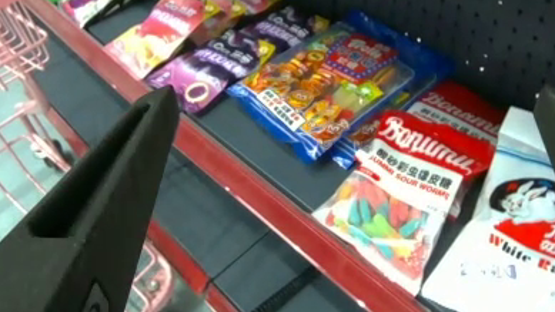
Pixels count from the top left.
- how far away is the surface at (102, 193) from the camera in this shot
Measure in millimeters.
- That's 94 mm.
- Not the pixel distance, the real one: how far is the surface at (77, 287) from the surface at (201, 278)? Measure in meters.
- I'd say 0.849 m.
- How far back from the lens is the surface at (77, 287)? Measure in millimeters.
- That's 81 mm.
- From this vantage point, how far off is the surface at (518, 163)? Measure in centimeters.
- Approximately 43.5 cm.
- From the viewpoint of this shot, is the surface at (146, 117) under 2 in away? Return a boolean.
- False
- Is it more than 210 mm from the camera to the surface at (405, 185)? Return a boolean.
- True
